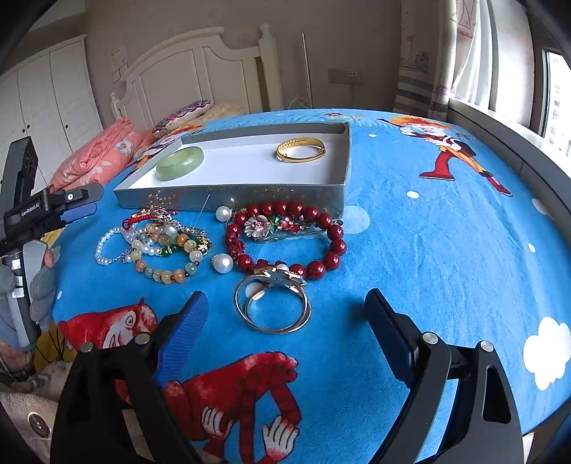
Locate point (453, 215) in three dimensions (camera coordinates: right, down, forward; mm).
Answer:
(151, -18, 157)

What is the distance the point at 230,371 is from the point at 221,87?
4.596 feet

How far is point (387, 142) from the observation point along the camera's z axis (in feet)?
0.93

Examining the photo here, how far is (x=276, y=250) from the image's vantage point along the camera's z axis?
15.7cm

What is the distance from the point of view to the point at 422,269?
126mm

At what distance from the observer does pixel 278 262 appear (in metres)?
0.14

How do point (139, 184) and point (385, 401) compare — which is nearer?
point (385, 401)

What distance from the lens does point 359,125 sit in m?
0.35

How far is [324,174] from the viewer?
22.2 cm

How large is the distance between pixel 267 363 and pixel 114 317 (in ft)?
0.42

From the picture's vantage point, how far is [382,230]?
0.515 ft

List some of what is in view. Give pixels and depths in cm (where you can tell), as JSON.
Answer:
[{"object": "pearl bracelet", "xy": [106, 246]}, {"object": "gold bangle", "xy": [301, 150]}, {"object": "folded pink quilt", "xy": [104, 153]}, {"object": "grey box", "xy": [228, 196], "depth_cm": 18.1}, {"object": "flower brooch", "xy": [271, 222], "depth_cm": 16.4}, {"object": "dark red bead bracelet", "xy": [321, 250]}]

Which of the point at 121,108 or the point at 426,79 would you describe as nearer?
the point at 426,79

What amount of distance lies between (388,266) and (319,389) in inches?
3.45

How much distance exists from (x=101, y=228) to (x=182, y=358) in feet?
0.87

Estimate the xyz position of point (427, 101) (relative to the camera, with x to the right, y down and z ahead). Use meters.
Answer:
(0.529, -0.507, 0.585)

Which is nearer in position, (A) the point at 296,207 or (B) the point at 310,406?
(B) the point at 310,406

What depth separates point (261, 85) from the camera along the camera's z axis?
101.6cm
